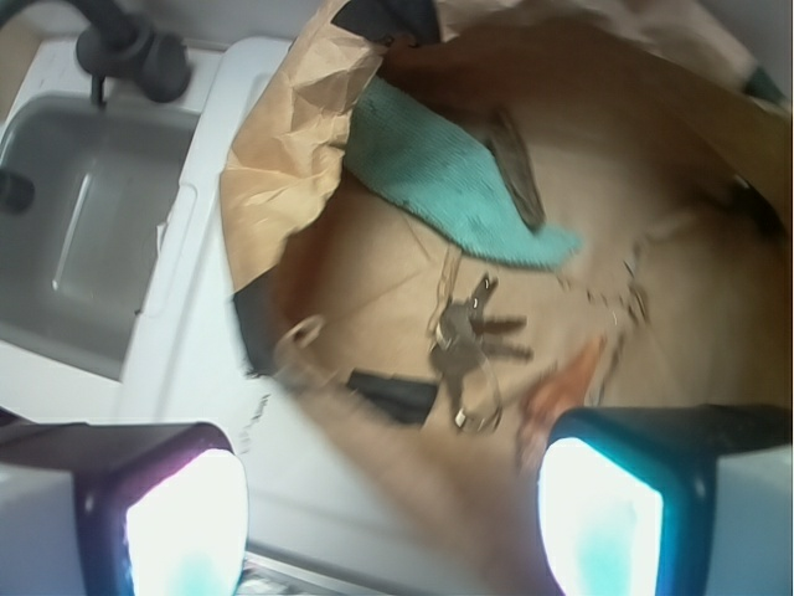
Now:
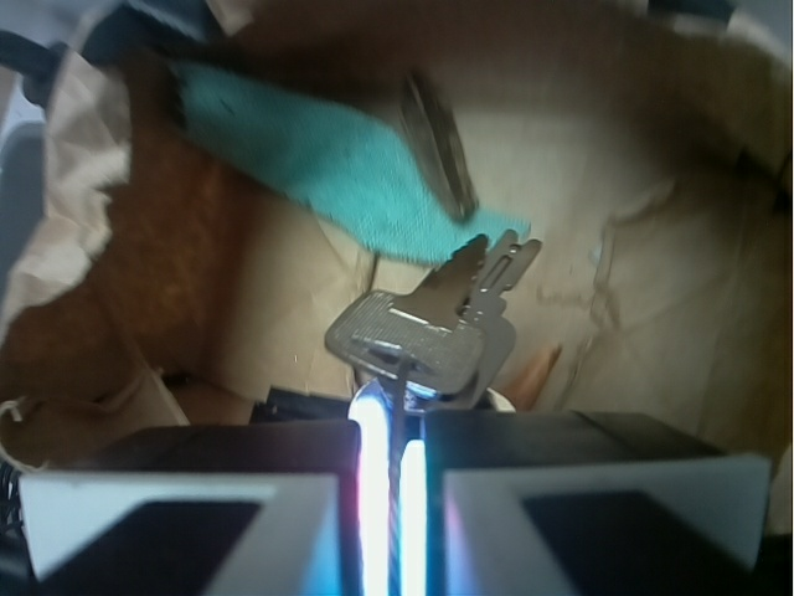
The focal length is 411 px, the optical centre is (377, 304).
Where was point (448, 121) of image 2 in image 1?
[524, 149]
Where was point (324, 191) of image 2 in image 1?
[422, 193]
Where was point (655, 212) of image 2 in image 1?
[672, 236]
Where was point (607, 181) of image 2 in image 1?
[639, 211]
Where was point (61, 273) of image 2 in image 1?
[303, 212]
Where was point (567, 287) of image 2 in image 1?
[610, 289]
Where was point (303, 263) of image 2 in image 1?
[389, 256]
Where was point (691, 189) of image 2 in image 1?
[697, 221]
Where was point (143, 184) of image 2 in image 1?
hidden
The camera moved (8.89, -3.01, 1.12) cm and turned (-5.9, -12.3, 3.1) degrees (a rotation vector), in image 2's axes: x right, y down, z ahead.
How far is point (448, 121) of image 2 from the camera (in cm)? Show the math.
Match in image 1: (524, 149)
Lens distortion: small
With the camera's turn undone = (524, 149) rotated by (5.9, 12.3, -3.1) degrees = (633, 66)
Disparity in x = 633 - 448 = 185 px
Pixels from centre = 633 - 377 = 256 px
Depth = (focal length · move right - pixels from centre · move ahead) / disparity = (411 · 8.89 - 256 · 1.12) / 185 = (3653.79 - 286.72) / 185 = 3367.07 / 185 = 18.2 cm
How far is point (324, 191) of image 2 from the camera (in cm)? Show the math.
Match in image 1: (422, 193)
Lens distortion: small
With the camera's turn undone = (422, 193) rotated by (5.9, 12.3, -3.1) degrees = (510, 134)
Disparity in x = 510 - 324 = 186 px
Pixels from centre = 510 - 377 = 133 px
Depth = (focal length · move right - pixels from centre · move ahead) / disparity = (411 · 8.89 - 133 · 1.12) / 186 = (3653.79 - 148.96) / 186 = 3504.83 / 186 = 18.8 cm
